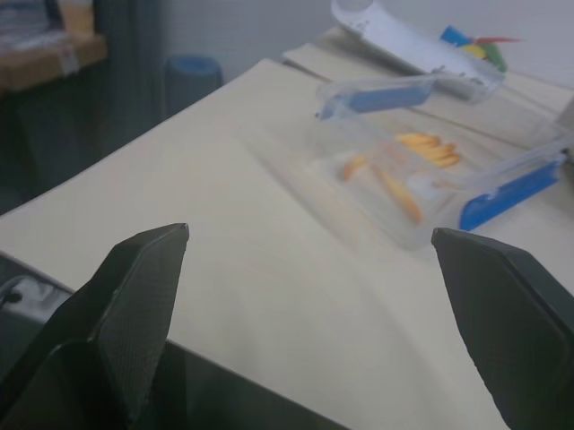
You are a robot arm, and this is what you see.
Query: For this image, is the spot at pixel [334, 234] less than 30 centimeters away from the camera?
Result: Yes.
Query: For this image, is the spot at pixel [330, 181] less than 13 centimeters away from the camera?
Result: No.
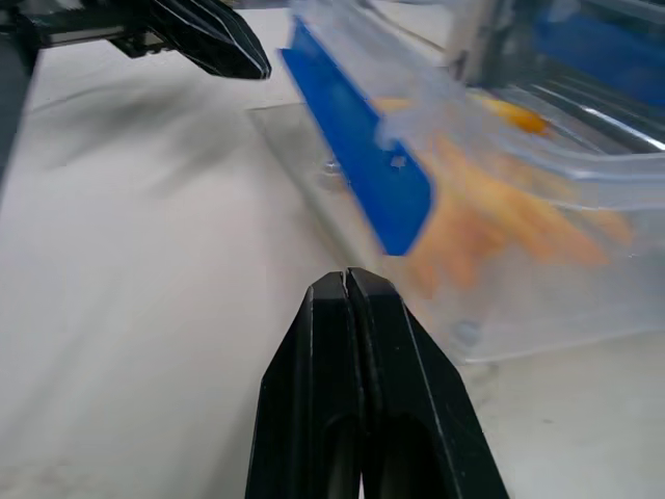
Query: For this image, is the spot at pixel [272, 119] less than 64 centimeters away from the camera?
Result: Yes.
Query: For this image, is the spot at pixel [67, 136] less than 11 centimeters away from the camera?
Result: No.
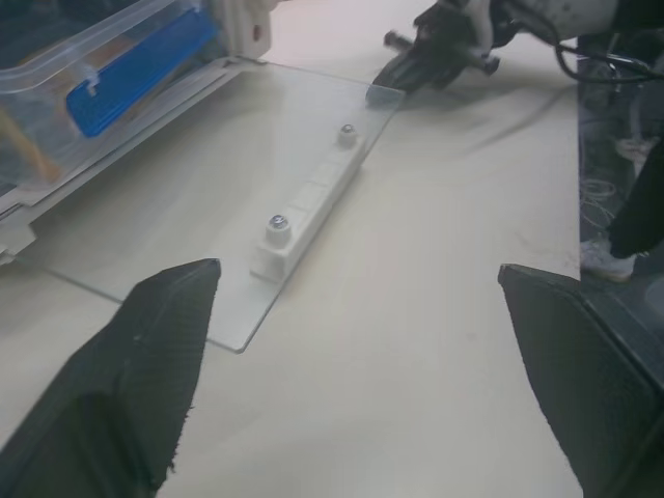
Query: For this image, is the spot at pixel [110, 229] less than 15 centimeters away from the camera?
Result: No.
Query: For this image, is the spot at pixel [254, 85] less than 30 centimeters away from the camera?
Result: No.
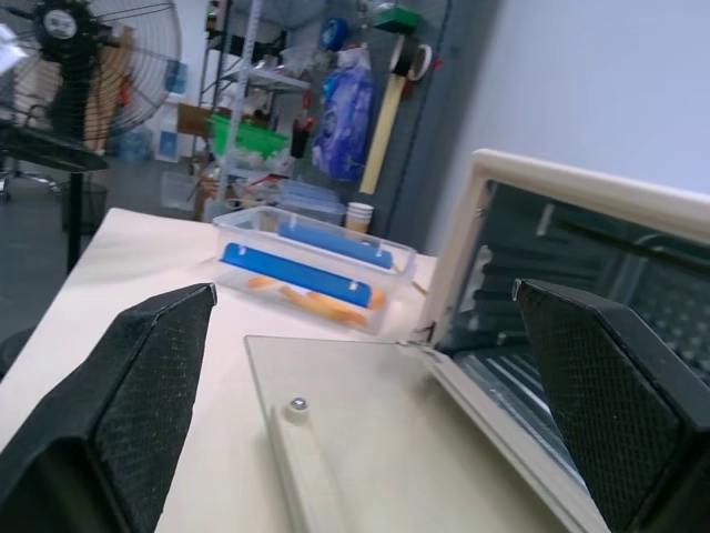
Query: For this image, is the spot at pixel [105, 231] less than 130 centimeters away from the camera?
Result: Yes.
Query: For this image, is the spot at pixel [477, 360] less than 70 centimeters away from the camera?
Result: Yes.
